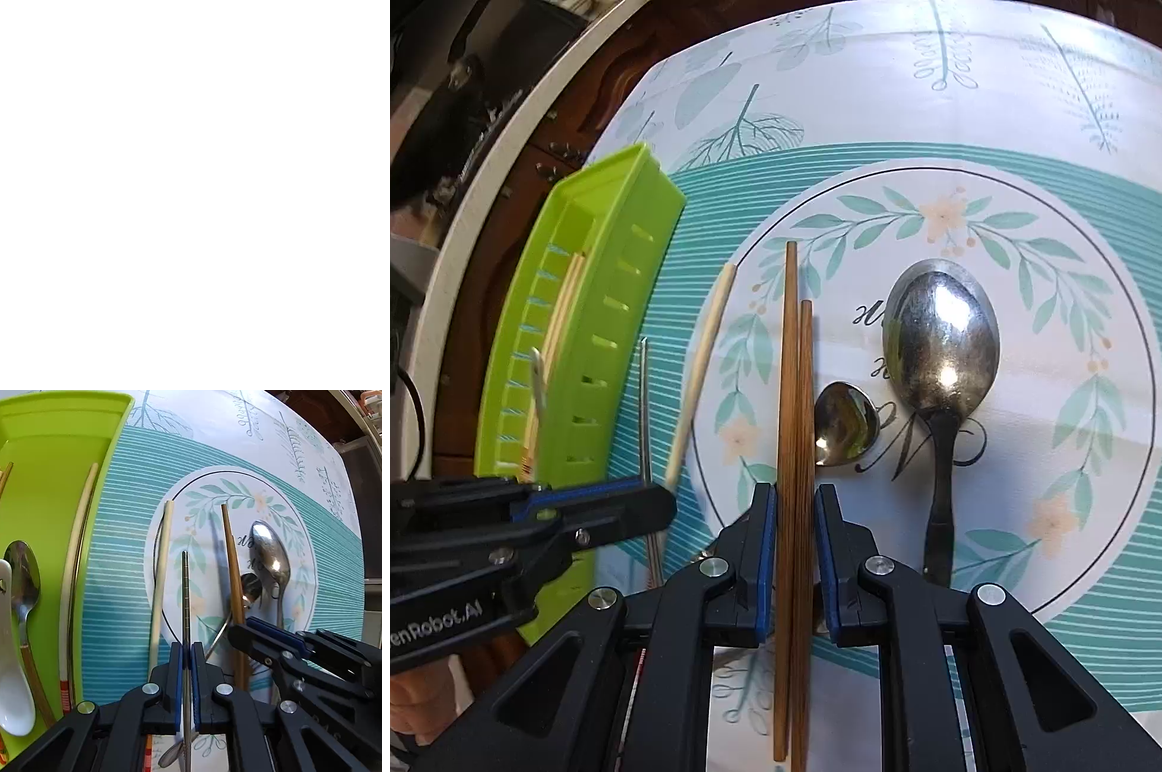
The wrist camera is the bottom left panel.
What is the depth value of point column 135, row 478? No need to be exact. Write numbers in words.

Five inches

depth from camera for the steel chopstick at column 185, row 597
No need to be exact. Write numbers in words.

Five inches

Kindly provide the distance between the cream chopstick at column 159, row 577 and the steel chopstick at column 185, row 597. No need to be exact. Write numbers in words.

One inch

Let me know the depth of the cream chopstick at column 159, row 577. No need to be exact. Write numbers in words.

Six inches

